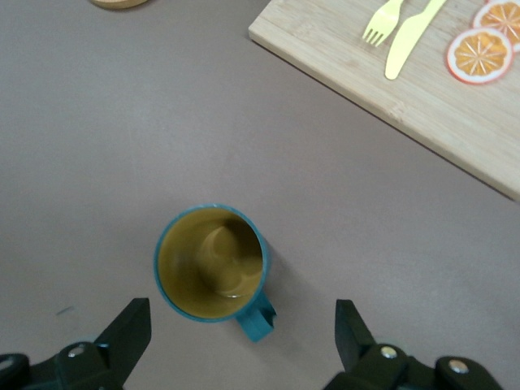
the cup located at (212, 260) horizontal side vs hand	Left.
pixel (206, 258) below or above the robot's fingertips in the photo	Above.
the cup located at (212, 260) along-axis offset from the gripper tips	15 centimetres.
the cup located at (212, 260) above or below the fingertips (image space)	Above.
